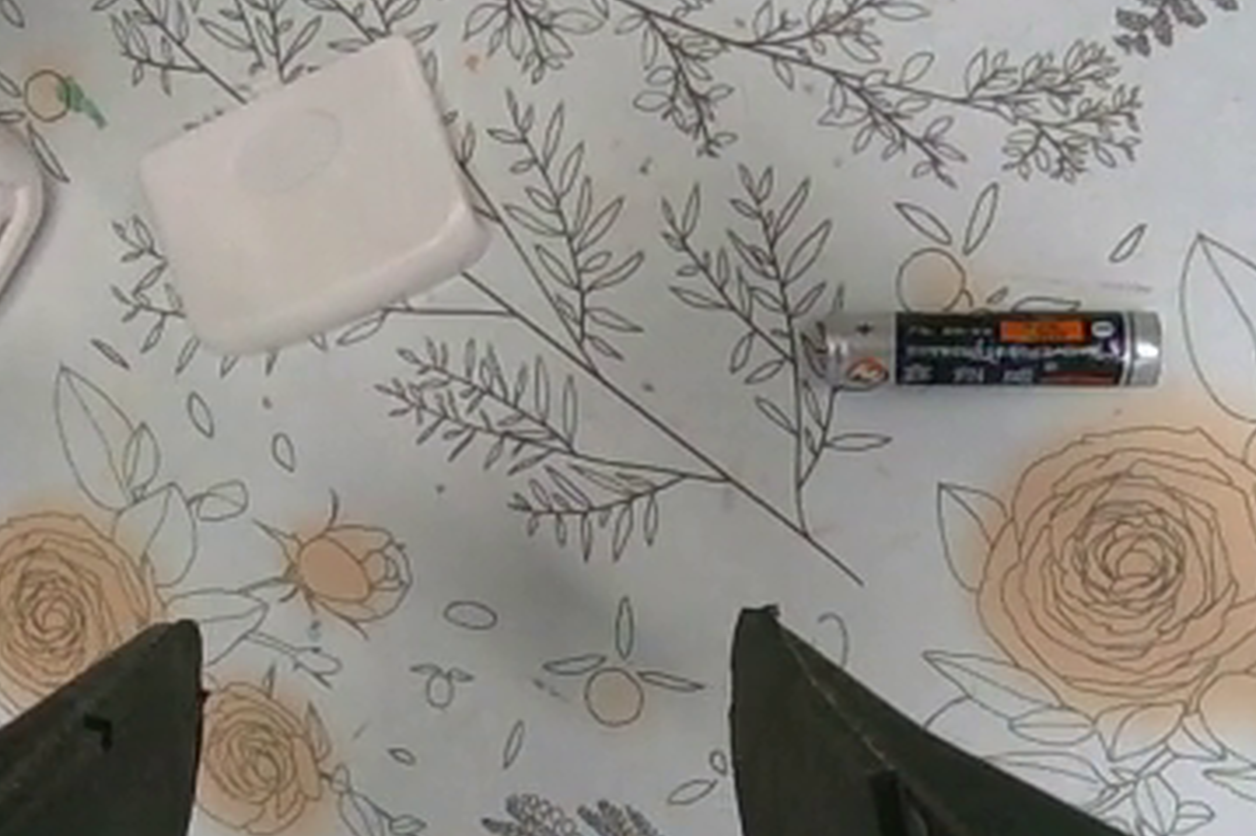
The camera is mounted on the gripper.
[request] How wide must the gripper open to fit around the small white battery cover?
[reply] approx. 4.7 centimeters
